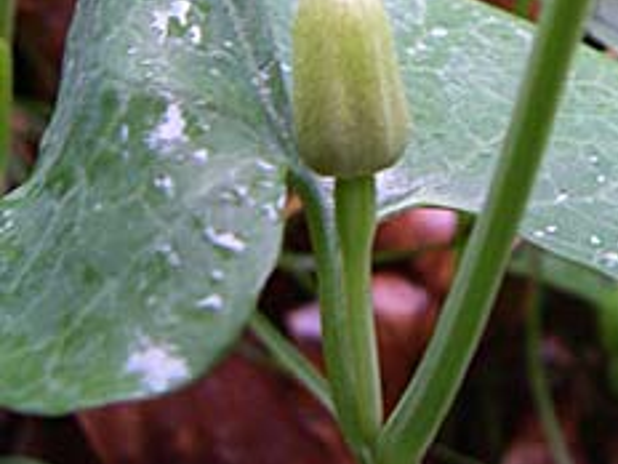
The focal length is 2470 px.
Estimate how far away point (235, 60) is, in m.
0.140
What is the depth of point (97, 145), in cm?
13.5
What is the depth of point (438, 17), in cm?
16.9
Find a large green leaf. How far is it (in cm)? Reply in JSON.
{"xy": [592, 158], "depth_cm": 15.3}
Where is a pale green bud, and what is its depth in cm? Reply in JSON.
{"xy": [347, 84], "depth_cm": 13.3}
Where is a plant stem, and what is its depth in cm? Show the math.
Pixel: (331, 313)
Opposite edges: (307, 177), (360, 462)
Size in pixels = sqrt((360 - 307)**2 + (462 - 177)**2) = 290 px
True size ~ 1.6 cm
Distance = focal length * true size / size in pixels = 2470 * 1.6 / 290 = 13.6 cm
